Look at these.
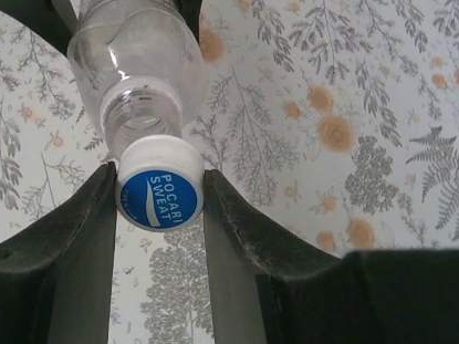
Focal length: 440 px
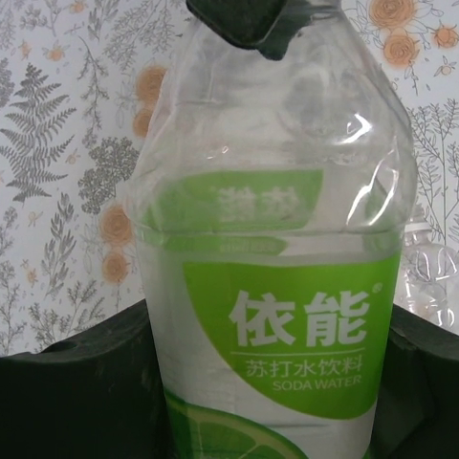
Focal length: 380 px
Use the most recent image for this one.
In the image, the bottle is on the right.
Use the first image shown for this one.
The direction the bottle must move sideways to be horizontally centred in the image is right.
